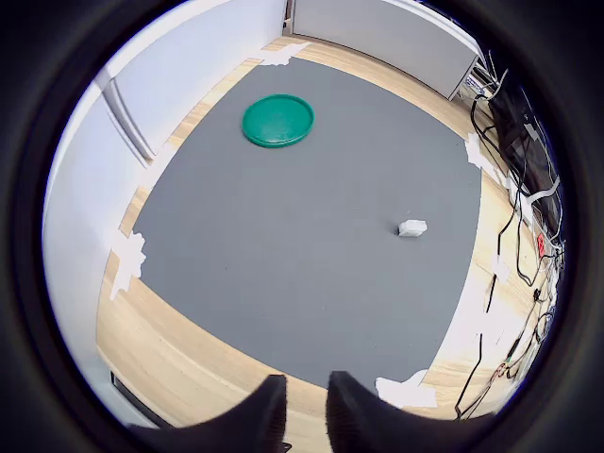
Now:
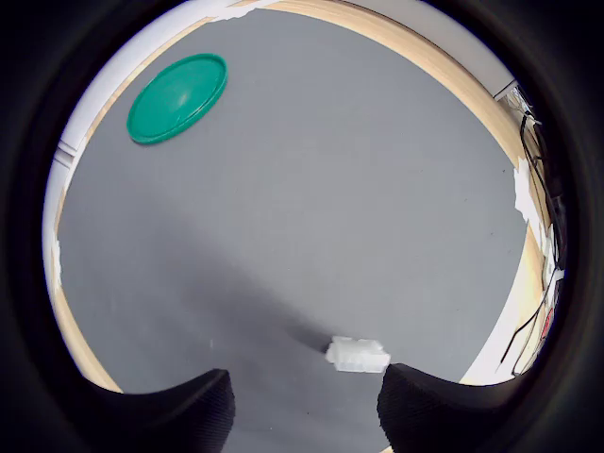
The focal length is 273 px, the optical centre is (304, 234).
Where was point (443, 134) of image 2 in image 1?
[418, 134]
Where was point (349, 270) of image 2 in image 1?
[396, 195]
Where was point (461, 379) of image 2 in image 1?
[472, 256]
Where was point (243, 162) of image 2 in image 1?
[339, 156]
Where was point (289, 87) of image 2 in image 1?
[345, 121]
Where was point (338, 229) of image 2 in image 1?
[387, 179]
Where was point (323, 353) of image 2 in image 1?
[397, 234]
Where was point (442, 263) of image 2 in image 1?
[433, 190]
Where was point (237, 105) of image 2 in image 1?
[324, 130]
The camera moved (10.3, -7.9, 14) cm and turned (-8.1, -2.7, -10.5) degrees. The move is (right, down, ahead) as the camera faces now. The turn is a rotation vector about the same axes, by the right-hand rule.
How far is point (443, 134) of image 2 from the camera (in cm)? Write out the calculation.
Match in image 1: (418, 134)
Lens distortion: too large to triangulate
Depth ≈ 14.2 cm
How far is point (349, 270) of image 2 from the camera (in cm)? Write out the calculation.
Match in image 1: (396, 195)
Lens distortion: too large to triangulate
Depth ≈ 12.9 cm
